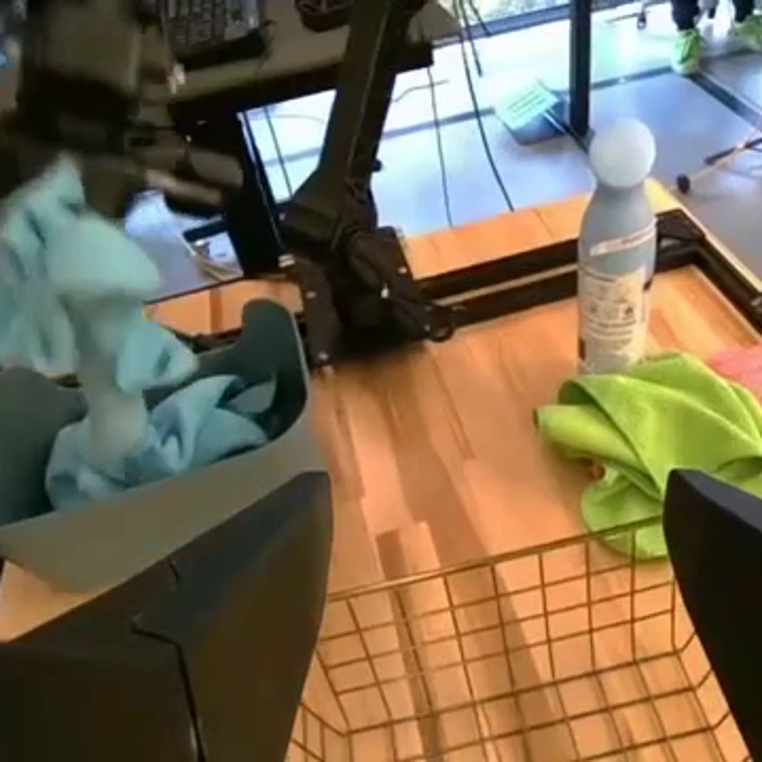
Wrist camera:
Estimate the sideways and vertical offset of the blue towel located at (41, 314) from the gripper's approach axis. Left 0.232 m; down 0.042 m
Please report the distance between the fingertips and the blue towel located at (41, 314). Around 0.357 m
